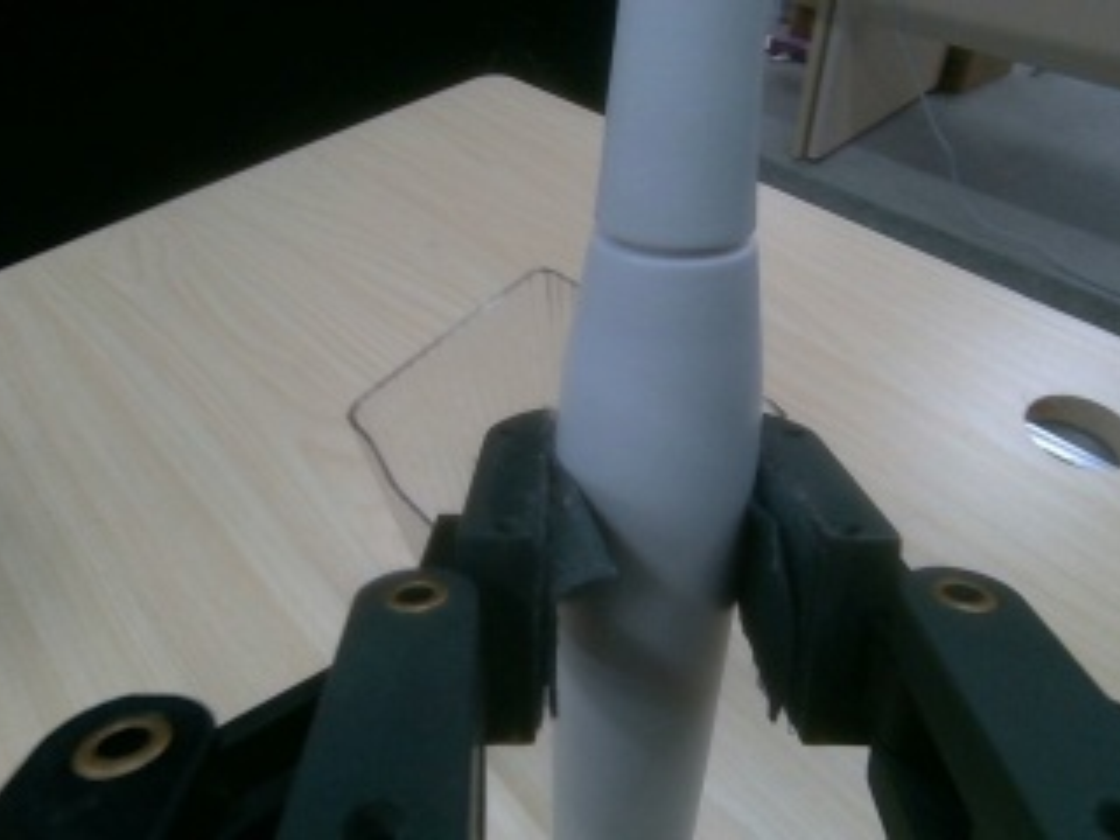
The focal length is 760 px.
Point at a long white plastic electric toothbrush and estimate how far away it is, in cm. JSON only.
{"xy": [659, 400], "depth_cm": 8.2}
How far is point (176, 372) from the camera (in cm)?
42.1
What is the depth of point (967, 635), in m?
0.063
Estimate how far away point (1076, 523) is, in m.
0.329
